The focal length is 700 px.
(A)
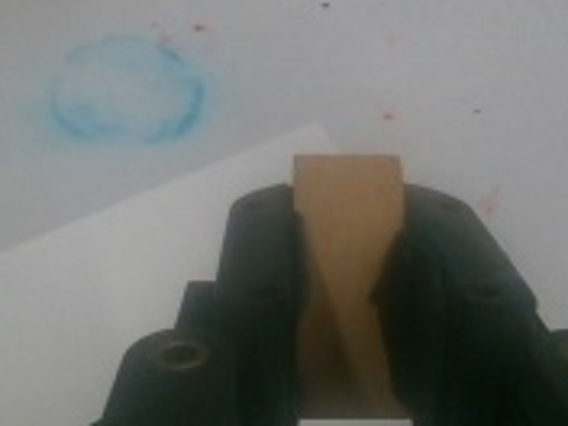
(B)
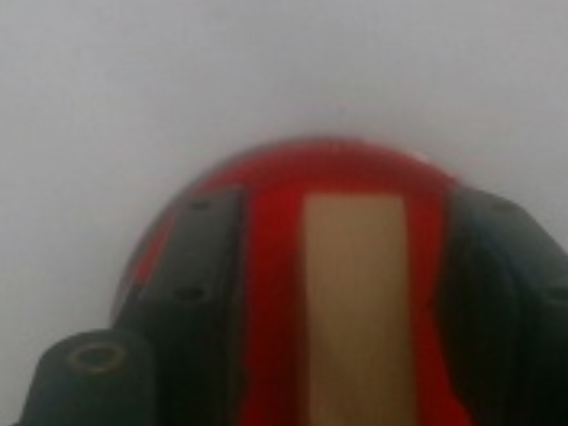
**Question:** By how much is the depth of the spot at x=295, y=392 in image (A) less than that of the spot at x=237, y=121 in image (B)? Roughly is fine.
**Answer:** 6 cm

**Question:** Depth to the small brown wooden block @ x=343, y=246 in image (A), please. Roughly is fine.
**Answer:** 10 cm

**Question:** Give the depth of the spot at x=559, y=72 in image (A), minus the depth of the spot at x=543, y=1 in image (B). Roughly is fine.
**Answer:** 9 cm

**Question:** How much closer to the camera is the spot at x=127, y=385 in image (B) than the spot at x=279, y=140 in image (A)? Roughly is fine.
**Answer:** 16 cm

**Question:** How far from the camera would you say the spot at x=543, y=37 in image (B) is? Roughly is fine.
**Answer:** 16 cm

